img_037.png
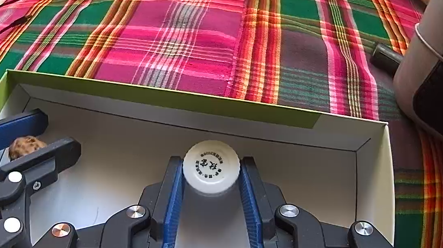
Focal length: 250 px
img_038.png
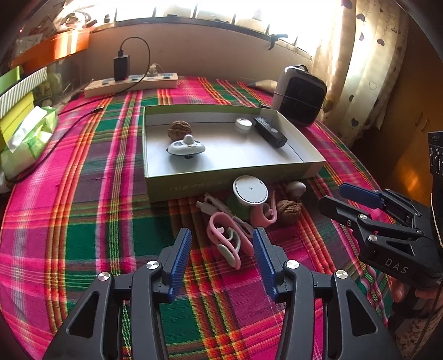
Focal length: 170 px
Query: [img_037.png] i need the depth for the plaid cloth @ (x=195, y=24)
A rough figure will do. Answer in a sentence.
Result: Measured from the camera, the plaid cloth @ (x=195, y=24) is 195mm away.
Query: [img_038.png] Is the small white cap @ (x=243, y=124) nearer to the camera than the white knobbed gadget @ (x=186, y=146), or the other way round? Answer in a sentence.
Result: Looking at the white knobbed gadget @ (x=186, y=146) and the small white cap @ (x=243, y=124), the camera sits closer to the white knobbed gadget.
